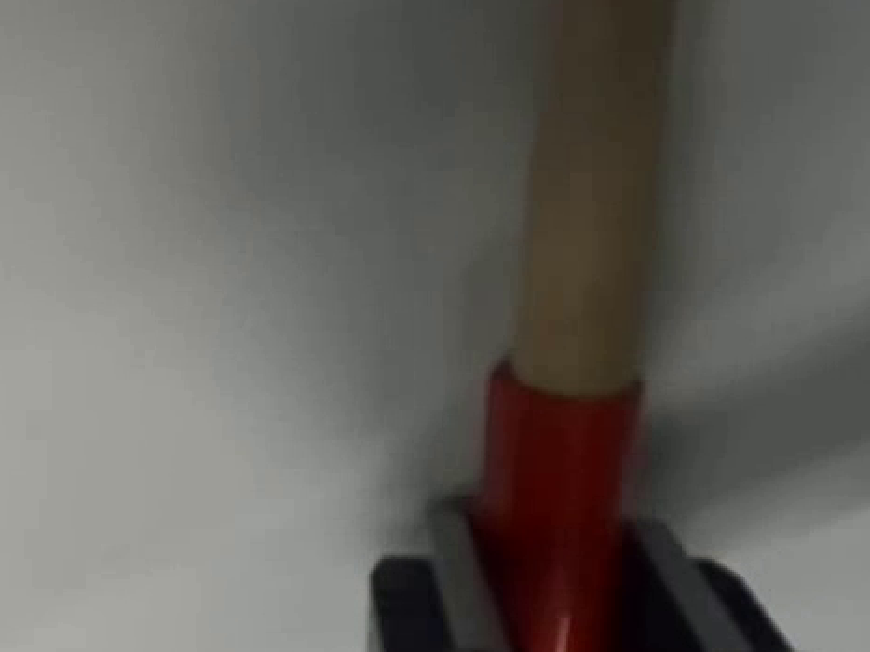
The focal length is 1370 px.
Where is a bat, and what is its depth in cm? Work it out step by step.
Location: (598, 159)
Edges: (522, 248), (655, 265)
Span in the image = sqrt((655 - 522)^2 + (265 - 248)^2) = 134 px
Real span ≈ 1.4 cm
Depth = focal length * real span / span in the image = 1370 * 1.4 / 134 = 14.3 cm
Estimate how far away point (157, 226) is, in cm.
15.8
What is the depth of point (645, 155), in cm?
14.1
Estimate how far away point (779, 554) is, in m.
0.175
